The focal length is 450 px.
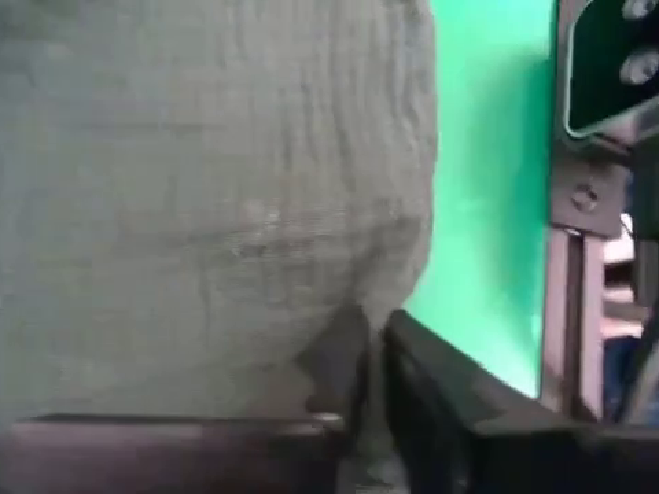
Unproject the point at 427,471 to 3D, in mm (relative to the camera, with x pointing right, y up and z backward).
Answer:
(15, -36, -70)

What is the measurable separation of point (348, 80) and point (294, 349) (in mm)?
73

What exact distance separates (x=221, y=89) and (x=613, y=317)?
0.414 ft

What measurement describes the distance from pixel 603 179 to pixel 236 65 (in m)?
0.108

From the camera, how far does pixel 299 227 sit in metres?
0.112

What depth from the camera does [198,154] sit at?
0.110 meters

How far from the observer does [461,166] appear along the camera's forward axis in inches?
5.10

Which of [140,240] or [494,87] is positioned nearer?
[140,240]

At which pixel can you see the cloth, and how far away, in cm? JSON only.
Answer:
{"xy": [148, 194], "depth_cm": 10.6}

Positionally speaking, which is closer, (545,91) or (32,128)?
(32,128)

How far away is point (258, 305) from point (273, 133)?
4.4 cm

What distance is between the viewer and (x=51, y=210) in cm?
10.1

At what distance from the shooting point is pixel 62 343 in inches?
3.83

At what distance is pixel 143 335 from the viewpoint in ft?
0.332

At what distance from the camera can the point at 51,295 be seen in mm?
99

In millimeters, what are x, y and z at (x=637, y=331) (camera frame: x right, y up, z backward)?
(88, -24, -129)

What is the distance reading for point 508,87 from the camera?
0.138m
